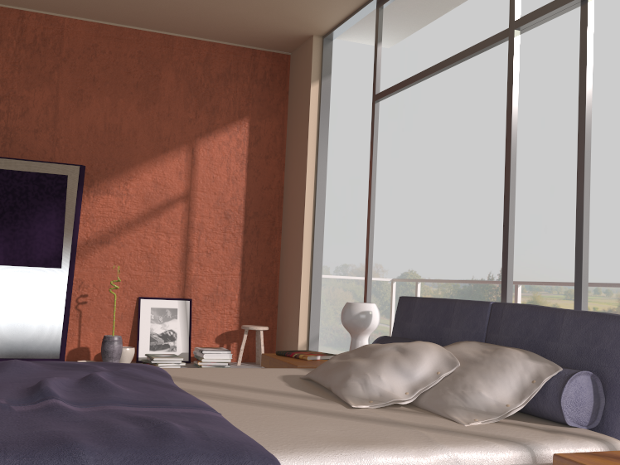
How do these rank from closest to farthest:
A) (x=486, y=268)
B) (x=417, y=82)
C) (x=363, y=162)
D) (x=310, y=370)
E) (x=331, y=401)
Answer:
1. (x=331, y=401)
2. (x=310, y=370)
3. (x=417, y=82)
4. (x=486, y=268)
5. (x=363, y=162)

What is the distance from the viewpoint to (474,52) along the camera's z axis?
4.25 metres

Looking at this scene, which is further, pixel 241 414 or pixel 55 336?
pixel 55 336

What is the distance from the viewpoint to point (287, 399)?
2.71 metres

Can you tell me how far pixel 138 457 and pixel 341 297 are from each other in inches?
867

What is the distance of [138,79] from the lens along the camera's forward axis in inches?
252

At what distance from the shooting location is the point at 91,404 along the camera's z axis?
223 centimetres

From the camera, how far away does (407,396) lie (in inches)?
104

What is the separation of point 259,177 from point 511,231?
11.1 feet

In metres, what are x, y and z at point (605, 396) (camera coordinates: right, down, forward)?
(0.99, 0.55, 2.46)

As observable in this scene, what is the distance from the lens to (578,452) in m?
2.03

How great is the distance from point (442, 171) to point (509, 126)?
19.4m

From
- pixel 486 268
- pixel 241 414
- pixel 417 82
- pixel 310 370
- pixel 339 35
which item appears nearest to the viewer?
pixel 241 414

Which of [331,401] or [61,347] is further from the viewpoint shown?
[61,347]

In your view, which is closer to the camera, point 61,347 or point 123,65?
point 61,347

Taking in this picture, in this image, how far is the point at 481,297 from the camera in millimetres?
22258

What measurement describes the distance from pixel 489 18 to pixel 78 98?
1912cm

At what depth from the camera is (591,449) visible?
85.8 inches

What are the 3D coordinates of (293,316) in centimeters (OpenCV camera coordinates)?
(-15, 72, 636)

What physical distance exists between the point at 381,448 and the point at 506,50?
22364 millimetres

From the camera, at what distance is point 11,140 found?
599cm

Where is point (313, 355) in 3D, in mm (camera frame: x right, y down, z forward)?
(22, 707, 4238)

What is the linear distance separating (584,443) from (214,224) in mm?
4744
